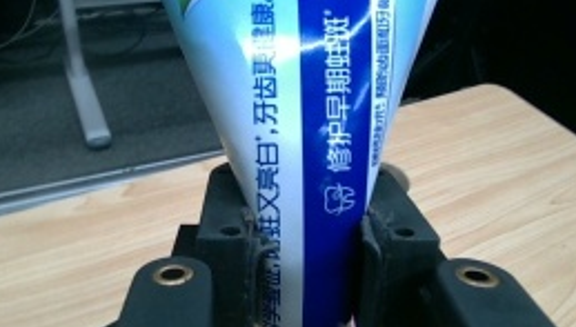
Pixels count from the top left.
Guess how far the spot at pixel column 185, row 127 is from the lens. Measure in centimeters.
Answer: 148.4 cm
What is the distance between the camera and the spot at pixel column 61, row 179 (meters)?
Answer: 1.250 m
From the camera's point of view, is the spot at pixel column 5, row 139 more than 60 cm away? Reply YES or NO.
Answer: YES
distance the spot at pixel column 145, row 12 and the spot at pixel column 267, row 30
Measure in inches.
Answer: 81.6 in
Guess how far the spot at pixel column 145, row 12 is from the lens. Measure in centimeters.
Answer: 197.2 cm
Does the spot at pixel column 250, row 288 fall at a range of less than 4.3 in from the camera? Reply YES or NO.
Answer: YES
